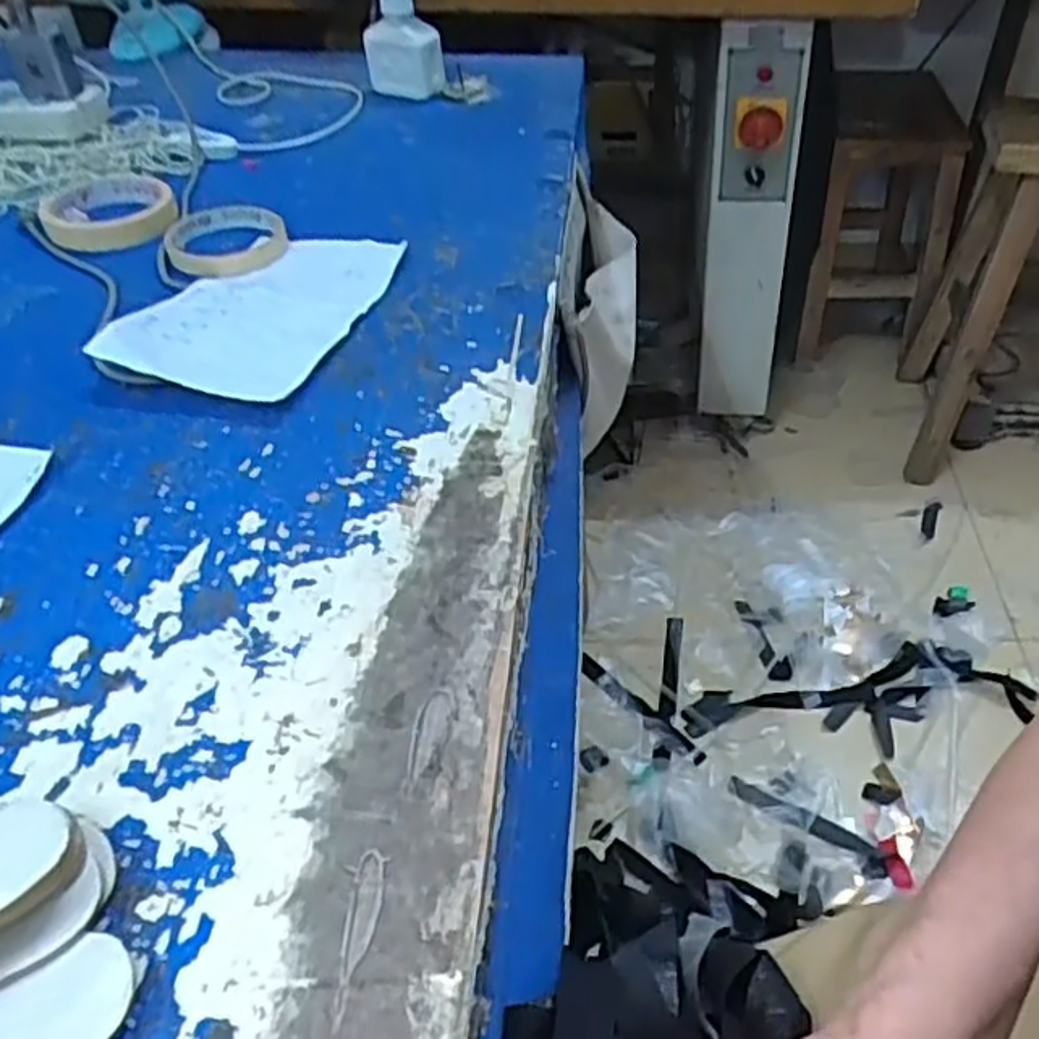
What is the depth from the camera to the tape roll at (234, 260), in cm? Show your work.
Edges: (164, 252), (286, 229)
True size across the line of sight ~ 9.3 cm
Size in pixels = sqrt((286 - 164)**2 + (252 - 229)**2) = 124 px
Focal length ~ 920 px
Distance = focal length * true size / size in pixels = 920 * 9.3 / 124 = 69.0 cm
